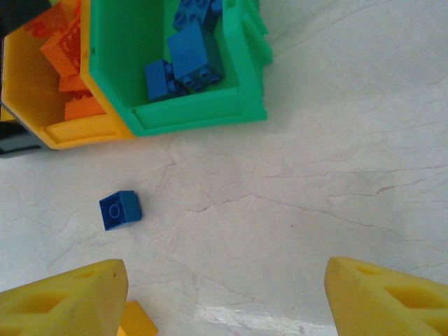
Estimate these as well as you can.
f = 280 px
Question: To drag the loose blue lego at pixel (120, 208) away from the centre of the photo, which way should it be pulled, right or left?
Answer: left

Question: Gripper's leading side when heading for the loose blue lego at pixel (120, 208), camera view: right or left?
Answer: left

